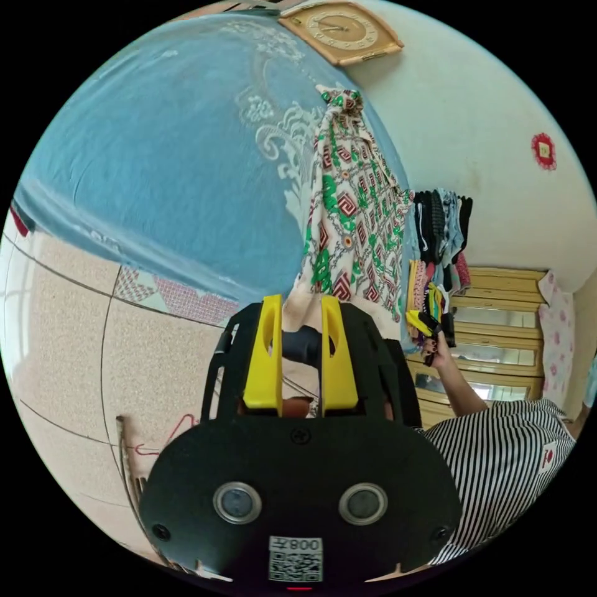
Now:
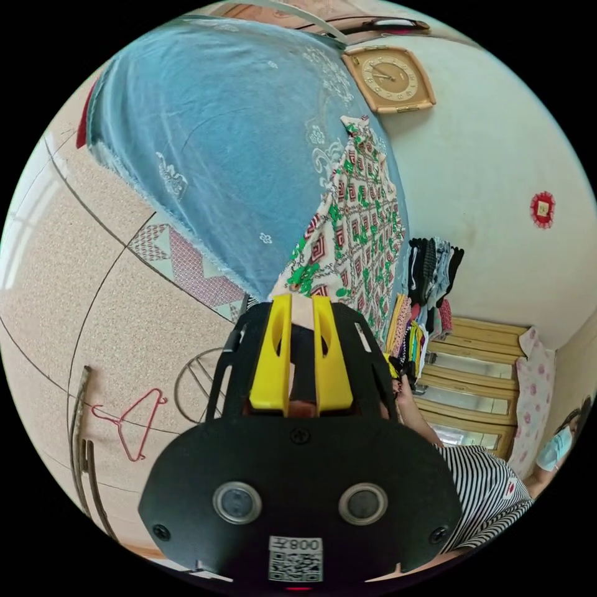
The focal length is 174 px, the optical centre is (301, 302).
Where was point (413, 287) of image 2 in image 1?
[425, 248]
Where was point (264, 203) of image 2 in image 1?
[199, 244]
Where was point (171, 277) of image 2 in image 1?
[165, 309]
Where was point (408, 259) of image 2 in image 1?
[414, 218]
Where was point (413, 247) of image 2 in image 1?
[417, 203]
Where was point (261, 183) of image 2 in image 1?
[182, 219]
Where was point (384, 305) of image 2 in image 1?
[397, 281]
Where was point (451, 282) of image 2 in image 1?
[464, 237]
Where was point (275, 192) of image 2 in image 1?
[207, 222]
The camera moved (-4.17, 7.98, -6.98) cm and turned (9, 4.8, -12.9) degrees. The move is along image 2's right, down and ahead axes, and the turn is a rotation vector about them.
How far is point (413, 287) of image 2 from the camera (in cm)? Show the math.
Same point in image 1: (425, 248)
Lens distortion: too large to triangulate
Depth ≈ 96.6 cm
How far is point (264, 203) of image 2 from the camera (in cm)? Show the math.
Same point in image 1: (199, 244)
Lens distortion: too large to triangulate
Depth ≈ 20.5 cm
